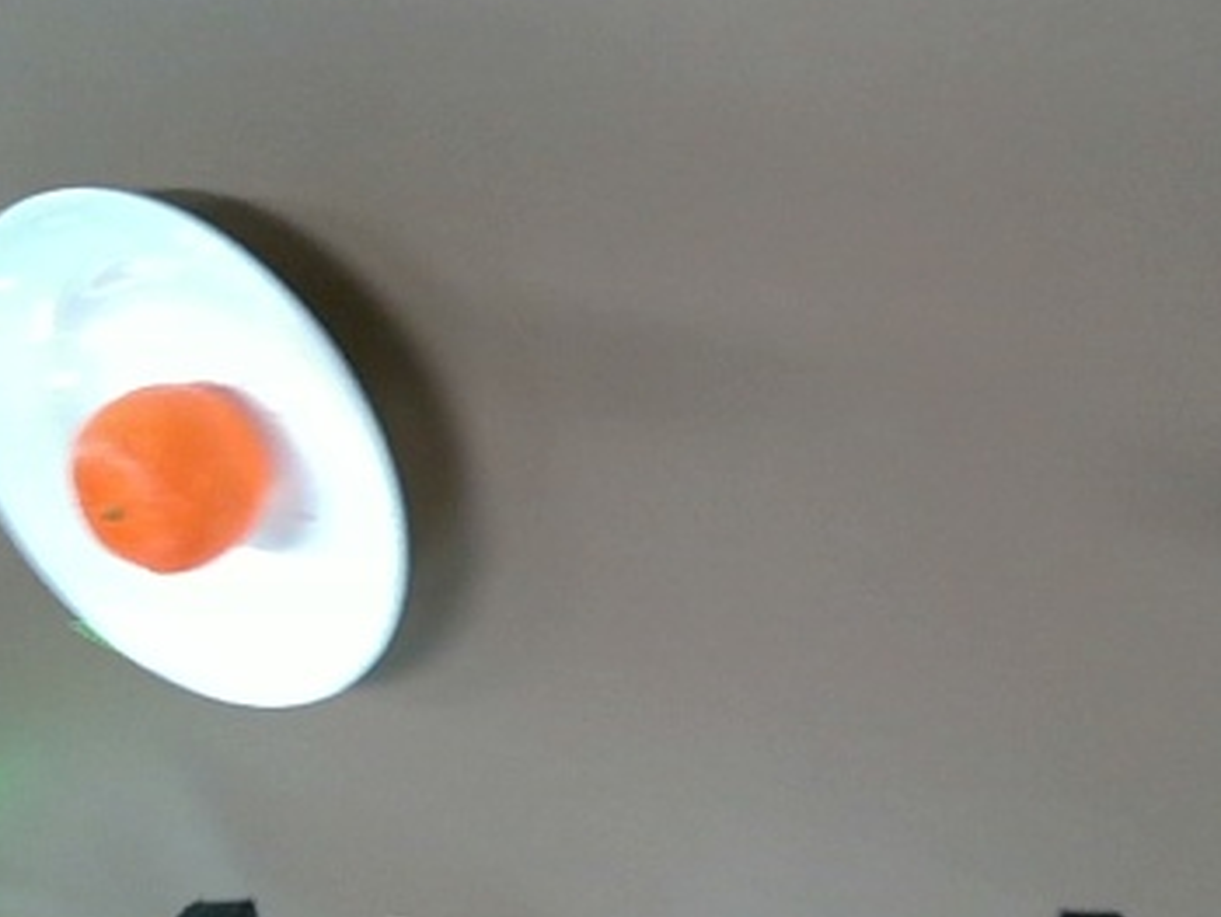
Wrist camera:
### Ignore everything else; how wide is the orange at 169,475 (millimeters)?
76

### Please compute the straight-line distance between the orange at 169,475 and the plate at 301,622. Give it in millimeters.
87

### what is distance of the plate at 301,622 to the camera
Give it in millimeters.
554

